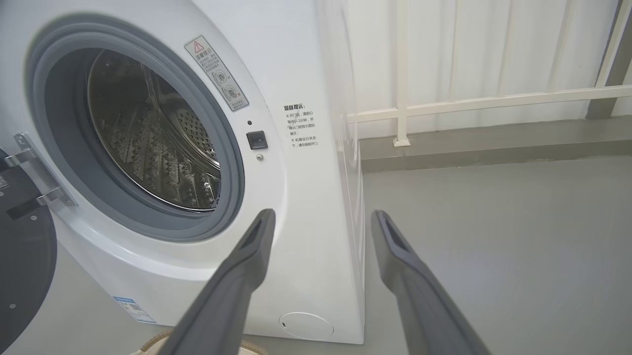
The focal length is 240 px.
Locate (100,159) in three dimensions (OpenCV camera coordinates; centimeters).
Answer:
(-39.9, -3.6, 42.4)

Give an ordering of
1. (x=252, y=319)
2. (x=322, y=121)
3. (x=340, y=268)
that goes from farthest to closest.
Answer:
(x=252, y=319) → (x=340, y=268) → (x=322, y=121)

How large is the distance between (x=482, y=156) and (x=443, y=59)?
16.11 inches

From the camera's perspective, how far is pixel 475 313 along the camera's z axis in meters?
0.502

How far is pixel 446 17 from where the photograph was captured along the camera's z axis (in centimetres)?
81.6

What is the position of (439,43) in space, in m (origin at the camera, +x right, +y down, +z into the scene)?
(0.448, -0.503, 0.864)

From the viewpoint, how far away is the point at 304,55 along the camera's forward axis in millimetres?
217

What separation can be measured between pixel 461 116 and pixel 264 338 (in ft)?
3.704

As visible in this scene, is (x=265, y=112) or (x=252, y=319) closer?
(x=265, y=112)

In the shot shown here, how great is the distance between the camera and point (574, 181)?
2.570 ft

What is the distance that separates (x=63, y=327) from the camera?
63.9cm

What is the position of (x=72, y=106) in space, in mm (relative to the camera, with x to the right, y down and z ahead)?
(-395, -118, 362)

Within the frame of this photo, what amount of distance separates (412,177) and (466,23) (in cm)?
58.5

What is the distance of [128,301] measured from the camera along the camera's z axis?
21.56 inches

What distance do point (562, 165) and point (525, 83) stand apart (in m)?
0.343

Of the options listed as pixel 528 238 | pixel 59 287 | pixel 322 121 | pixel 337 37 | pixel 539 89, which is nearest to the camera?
pixel 322 121

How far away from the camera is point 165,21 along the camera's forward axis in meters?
0.235

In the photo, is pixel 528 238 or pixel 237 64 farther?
pixel 528 238

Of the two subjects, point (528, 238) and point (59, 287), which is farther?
point (59, 287)

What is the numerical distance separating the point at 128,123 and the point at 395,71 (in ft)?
2.906

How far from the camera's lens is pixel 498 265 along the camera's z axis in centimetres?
58.8

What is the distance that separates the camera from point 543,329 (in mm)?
446

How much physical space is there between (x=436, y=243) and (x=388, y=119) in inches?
23.78
